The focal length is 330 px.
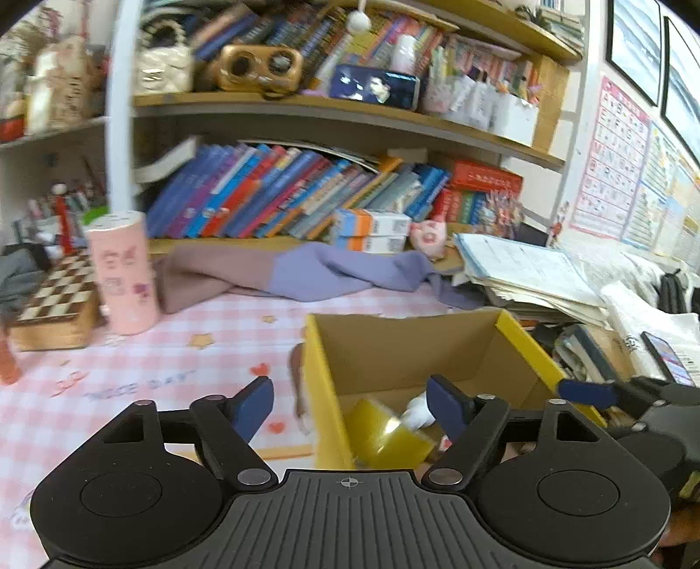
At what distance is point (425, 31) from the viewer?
46.5 cm

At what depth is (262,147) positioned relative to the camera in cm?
54.4

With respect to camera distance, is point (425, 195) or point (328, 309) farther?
point (425, 195)

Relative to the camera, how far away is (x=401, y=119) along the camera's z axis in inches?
20.25

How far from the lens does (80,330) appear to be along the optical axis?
33.6 centimetres

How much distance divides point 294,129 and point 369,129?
0.170 metres

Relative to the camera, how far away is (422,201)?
675 millimetres

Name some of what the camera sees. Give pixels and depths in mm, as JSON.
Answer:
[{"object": "pink checked tablecloth", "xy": [131, 377], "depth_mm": 331}]

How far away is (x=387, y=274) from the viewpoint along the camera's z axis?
0.616 metres

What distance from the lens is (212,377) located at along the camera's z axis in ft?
1.193

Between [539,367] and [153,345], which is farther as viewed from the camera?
[153,345]

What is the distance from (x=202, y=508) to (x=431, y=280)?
60.7cm

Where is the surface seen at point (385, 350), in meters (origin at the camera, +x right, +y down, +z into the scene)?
(0.036, 0.051, 0.349)

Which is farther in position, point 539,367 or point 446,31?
point 446,31

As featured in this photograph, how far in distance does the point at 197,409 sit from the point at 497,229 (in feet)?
2.372

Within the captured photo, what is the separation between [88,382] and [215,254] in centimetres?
29.6

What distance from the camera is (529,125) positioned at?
538mm

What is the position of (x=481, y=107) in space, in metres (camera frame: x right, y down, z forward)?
(0.241, -0.363, 0.494)
